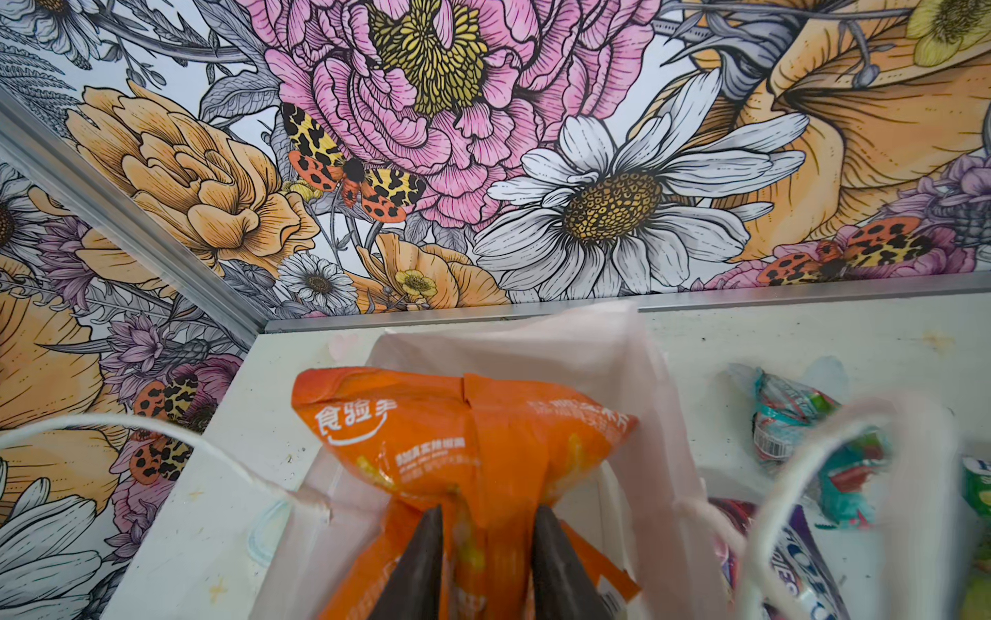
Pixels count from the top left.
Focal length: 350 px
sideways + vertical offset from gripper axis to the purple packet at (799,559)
right: 23.0 centimeters, then down: 16.4 centimeters
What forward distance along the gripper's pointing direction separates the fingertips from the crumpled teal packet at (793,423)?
around 15.8 centimeters
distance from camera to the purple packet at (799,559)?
around 25.0 centimeters
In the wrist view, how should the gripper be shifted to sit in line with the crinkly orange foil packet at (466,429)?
left: 0.4 centimeters, then up: 2.4 centimeters
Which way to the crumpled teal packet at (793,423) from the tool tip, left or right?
right
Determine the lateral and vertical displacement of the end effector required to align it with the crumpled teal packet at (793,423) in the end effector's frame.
right: 25.7 centimeters, then down: 10.5 centimeters
